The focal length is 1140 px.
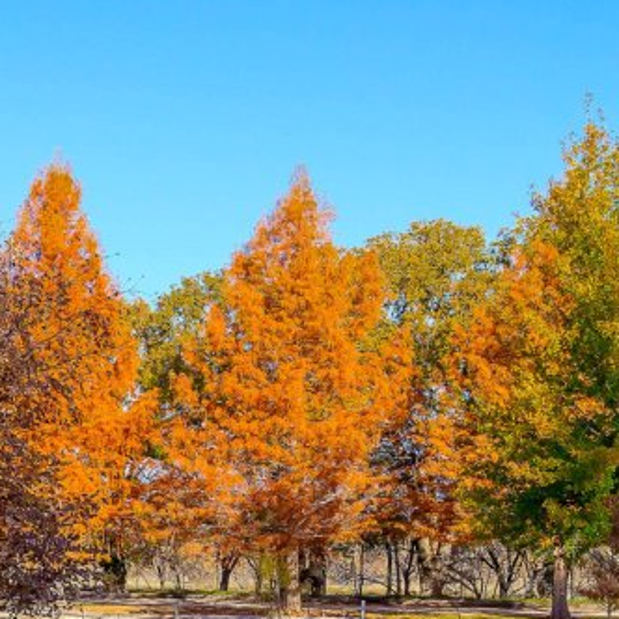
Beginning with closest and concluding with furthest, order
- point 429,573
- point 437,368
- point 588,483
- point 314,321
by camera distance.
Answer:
point 588,483 → point 314,321 → point 437,368 → point 429,573

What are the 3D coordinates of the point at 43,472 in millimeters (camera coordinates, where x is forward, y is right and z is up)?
(16439, -3921, -2410)

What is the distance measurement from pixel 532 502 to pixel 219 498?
950 centimetres

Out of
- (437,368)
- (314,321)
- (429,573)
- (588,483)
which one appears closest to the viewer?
(588,483)

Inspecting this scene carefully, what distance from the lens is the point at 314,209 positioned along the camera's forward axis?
120 feet

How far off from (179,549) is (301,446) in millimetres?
7850

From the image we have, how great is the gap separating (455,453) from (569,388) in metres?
10.9

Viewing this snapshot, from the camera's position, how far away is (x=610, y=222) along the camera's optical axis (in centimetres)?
3000

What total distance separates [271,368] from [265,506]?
4450 millimetres

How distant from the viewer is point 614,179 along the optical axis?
102 ft

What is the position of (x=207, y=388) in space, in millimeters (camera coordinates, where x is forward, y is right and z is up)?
(37612, -3358, -2625)

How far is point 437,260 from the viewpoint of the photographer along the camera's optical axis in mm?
55473

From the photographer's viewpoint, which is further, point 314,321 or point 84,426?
point 314,321

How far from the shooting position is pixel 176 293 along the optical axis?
59.6m

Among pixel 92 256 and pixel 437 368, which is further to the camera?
pixel 437 368

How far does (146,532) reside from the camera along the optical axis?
36.1 metres

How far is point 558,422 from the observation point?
2875cm

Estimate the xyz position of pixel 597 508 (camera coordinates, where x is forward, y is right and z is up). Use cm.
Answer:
(2794, 675, -475)

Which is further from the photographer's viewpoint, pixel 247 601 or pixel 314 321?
pixel 247 601

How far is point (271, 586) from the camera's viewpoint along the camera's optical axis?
165ft

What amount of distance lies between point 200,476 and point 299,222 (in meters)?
8.57

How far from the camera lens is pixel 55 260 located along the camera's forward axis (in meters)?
29.3

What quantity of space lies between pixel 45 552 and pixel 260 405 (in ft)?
63.8
